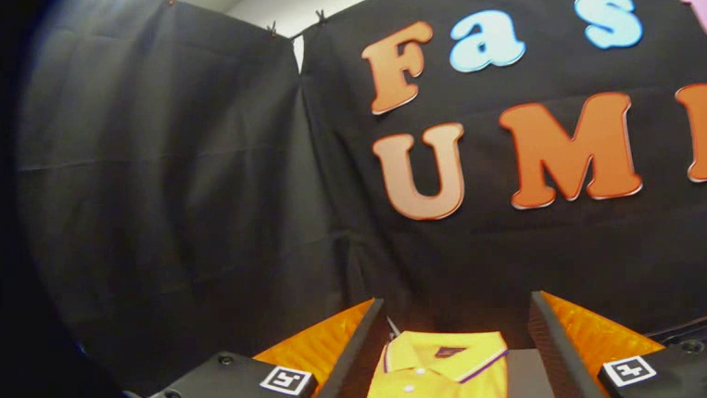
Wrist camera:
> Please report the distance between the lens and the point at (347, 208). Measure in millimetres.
1260
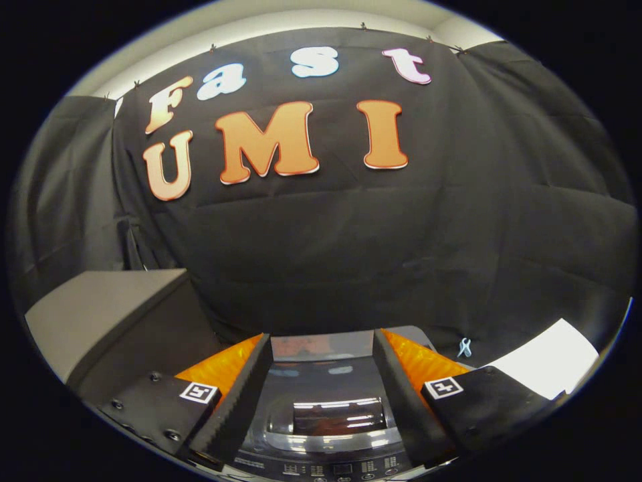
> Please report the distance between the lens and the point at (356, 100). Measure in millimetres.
617
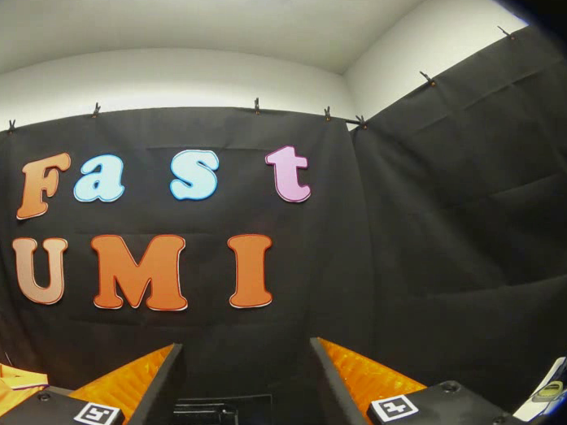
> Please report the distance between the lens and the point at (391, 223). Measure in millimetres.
1134
